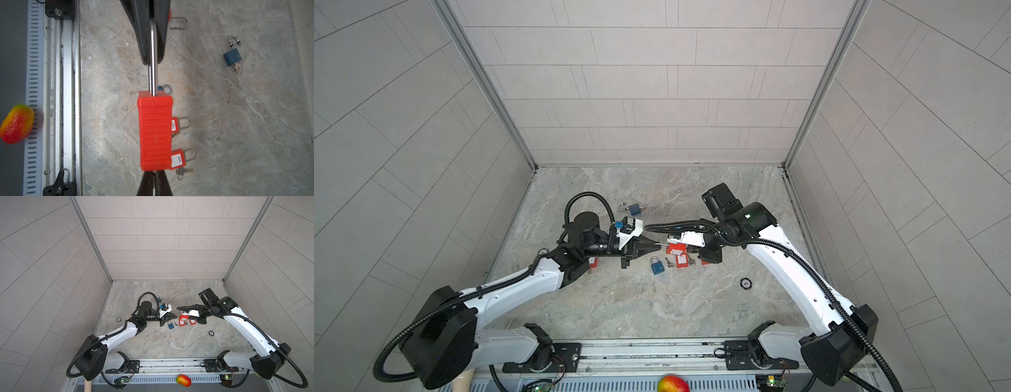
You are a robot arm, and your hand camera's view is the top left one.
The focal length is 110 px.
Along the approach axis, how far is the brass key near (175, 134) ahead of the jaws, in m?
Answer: 0.186 metres more.
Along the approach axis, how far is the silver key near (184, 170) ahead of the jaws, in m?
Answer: 0.140 metres more.
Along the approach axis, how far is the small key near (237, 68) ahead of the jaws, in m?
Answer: 0.298 metres more.
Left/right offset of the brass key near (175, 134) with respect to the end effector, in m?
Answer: Roughly 0.074 metres right for the brass key near (175, 134).
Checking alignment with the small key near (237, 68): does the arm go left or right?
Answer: Looks like right.
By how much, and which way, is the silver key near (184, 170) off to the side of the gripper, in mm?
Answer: For the silver key near (184, 170): 97 millimetres right.
